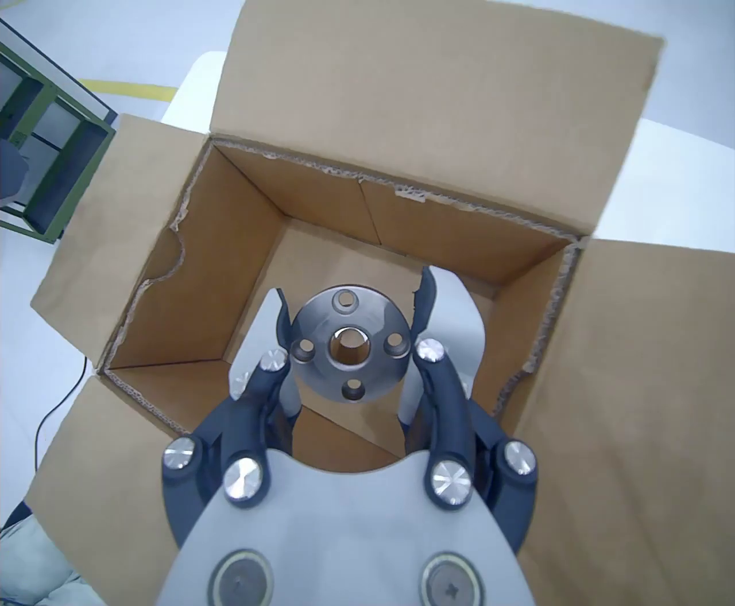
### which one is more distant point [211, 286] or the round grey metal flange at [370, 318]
point [211, 286]

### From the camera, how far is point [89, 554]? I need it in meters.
about 0.170 meters

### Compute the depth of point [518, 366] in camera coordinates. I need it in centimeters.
about 16.2 centimeters

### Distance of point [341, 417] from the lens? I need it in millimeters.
about 319 millimeters

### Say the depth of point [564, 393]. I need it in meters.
about 0.137 meters

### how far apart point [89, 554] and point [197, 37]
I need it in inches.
about 93.4 inches

